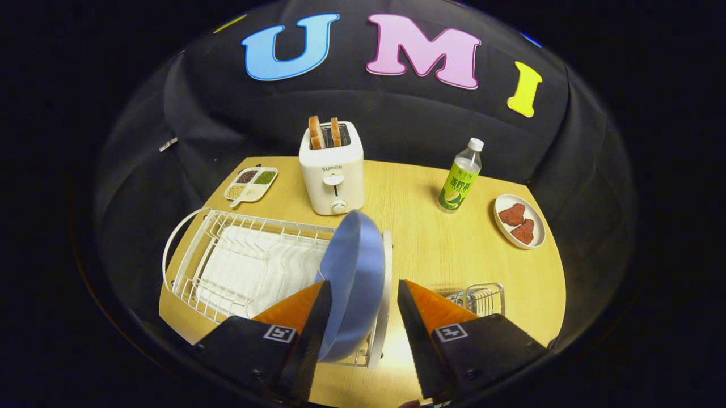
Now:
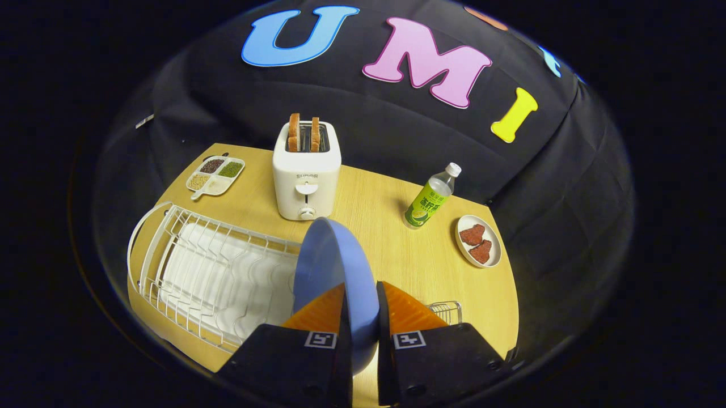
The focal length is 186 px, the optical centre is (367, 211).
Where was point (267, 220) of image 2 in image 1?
[303, 217]
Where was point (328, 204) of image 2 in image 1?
[359, 196]
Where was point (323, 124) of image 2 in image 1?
[343, 124]
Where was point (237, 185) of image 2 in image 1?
[273, 190]
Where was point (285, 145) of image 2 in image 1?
[308, 145]
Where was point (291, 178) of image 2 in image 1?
[317, 172]
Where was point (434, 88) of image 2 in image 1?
[439, 74]
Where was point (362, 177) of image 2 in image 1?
[391, 169]
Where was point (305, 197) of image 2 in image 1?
[334, 189]
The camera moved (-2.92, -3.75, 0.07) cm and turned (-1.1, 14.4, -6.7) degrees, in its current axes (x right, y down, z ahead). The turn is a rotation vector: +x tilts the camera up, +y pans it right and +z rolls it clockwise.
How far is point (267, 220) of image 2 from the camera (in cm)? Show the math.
Match in image 1: (303, 217)
Lens distortion: too large to triangulate
Depth ≈ 35.7 cm
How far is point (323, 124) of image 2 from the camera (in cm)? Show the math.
Match in image 1: (343, 124)
Lens distortion: too large to triangulate
Depth ≈ 38.6 cm
